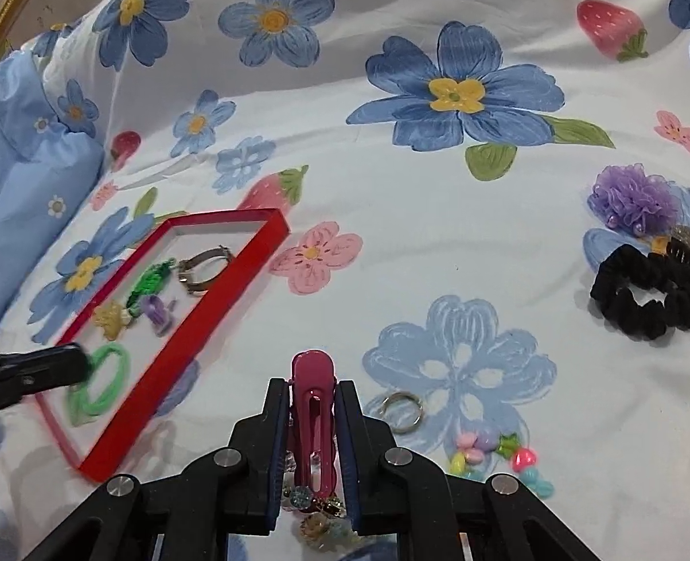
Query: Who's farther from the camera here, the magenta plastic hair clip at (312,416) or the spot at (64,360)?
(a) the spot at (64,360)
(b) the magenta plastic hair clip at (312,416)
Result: (a) the spot at (64,360)
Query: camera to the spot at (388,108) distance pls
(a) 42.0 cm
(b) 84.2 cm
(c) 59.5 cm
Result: (a) 42.0 cm
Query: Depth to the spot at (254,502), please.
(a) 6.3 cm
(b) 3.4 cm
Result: (a) 6.3 cm
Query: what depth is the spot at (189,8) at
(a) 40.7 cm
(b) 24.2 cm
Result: (a) 40.7 cm
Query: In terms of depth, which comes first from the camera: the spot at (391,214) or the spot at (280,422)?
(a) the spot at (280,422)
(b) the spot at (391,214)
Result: (a) the spot at (280,422)
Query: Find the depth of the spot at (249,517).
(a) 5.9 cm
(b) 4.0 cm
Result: (a) 5.9 cm
